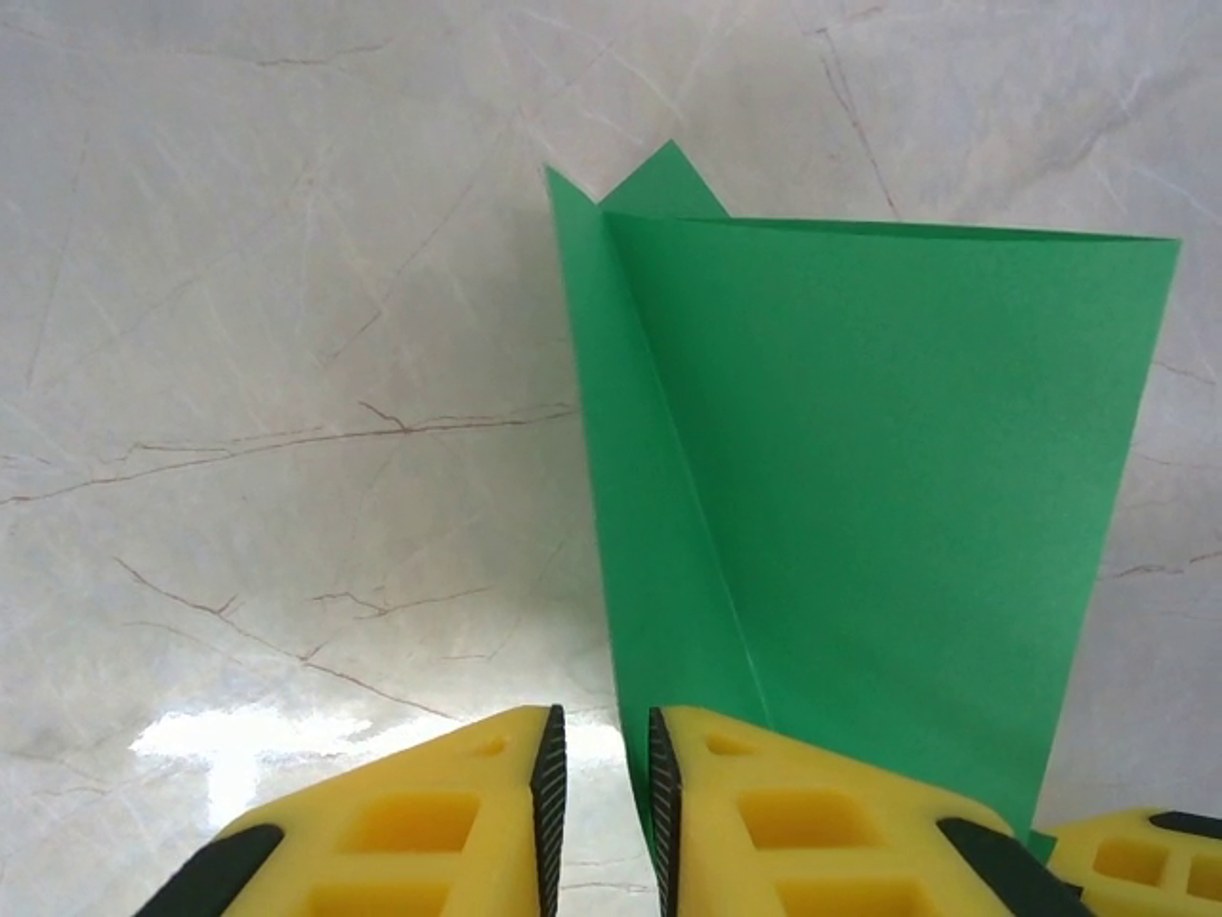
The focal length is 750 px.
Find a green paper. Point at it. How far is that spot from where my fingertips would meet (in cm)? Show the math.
Where the fingertips would meet: at (606, 744), depth: about 9.3 cm
Green paper: at (860, 428), depth: about 9.1 cm
Ahead = object depth - fingertip depth = 9.1 - 9.3 = -0.2 cm
Right of the fingertips: about 3.1 cm
Down from the fingertips: about -3.9 cm
Straight-line distance = sqrt(ahead^2 + right^2 + down^2) = sqrt((-0.2)^2 + 3.1^2 + (-3.9)^2) = 5.0 cm
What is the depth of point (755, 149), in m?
0.12
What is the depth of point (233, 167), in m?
0.10
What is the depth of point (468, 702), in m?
0.12
